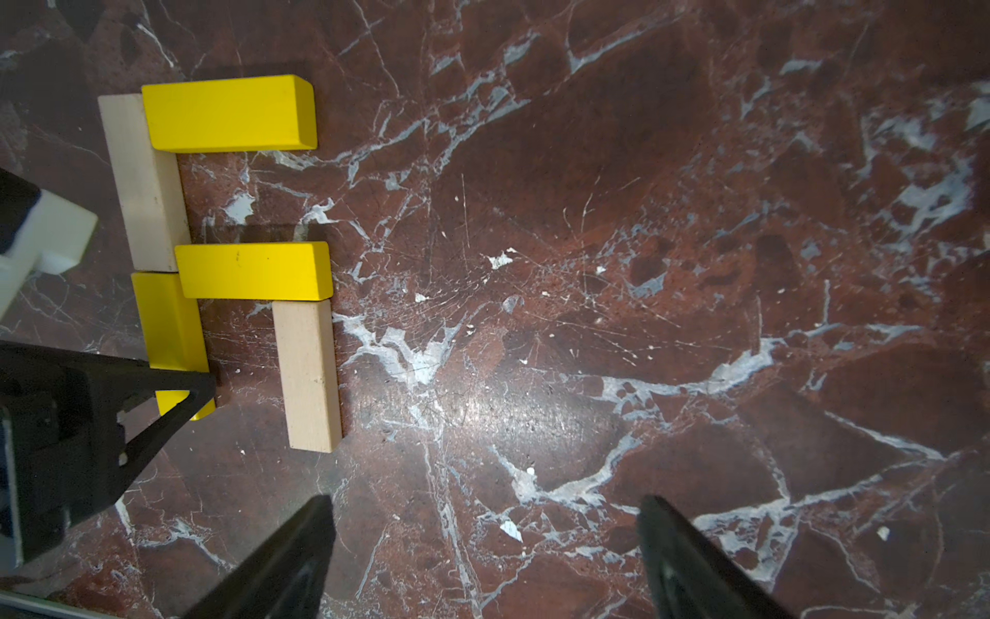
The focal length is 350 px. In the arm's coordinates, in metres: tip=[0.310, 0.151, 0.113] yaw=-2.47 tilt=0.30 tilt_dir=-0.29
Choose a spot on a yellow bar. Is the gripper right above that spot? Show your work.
Yellow bar: at (266, 272)
Going straight down, the gripper lands at: (521, 362)
Offset right in the picture ≈ -0.143 m
Offset up in the picture ≈ 0.047 m
Picture right, in the arm's axes = (cos(yaw), sin(yaw)) = (cos(-2.47), sin(-2.47)) = (-0.783, -0.622)
Picture up, in the arm's axes = (-sin(yaw), cos(yaw)) = (0.622, -0.783)
Move = offset right × picture right + offset up × picture up = -0.143 × (-0.783, -0.622) + 0.047 × (0.622, -0.783) = (0.141, 0.052) m
Goal = tip + move = (0.310, 0.151) + (0.141, 0.052) = (0.451, 0.203) m
Distance to move = √(0.141² + 0.052²) = 0.150 m
Lined up (within 0.02 m)? 0.150 ≥ 0.02, so no
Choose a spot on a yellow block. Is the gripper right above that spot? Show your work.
Yellow block: at (252, 112)
Going straight down, the gripper lands at: (521, 362)
Offset right in the picture ≈ -0.138 m
Offset up in the picture ≈ 0.122 m
Picture right, in the arm's axes = (cos(yaw), sin(yaw)) = (cos(-2.47), sin(-2.47)) = (-0.783, -0.622)
Picture up, in the arm's axes = (-sin(yaw), cos(yaw)) = (0.622, -0.783)
Move = offset right × picture right + offset up × picture up = -0.138 × (-0.783, -0.622) + 0.122 × (0.622, -0.783) = (0.184, -0.010) m
Goal = tip + move = (0.310, 0.151) + (0.184, -0.010) = (0.494, 0.141) m
Distance to move = √(0.184² + (-0.010)²) = 0.184 m
Lined up (within 0.02 m)? 0.184 ≥ 0.02, so no
